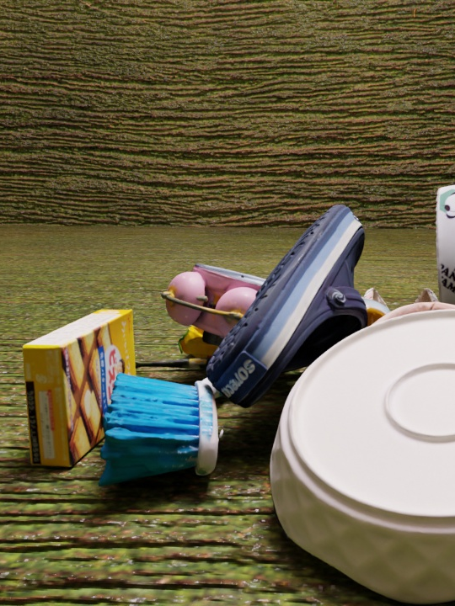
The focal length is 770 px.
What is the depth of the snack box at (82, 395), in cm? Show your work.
Edges: (78, 319), (78, 462)
Real span ≈ 10.9 cm
Span in pixels = 462 − 319 = 143 px
Depth = focal length × real span / span in pixels = 770 × 10.9 / 143 = 58.7 cm
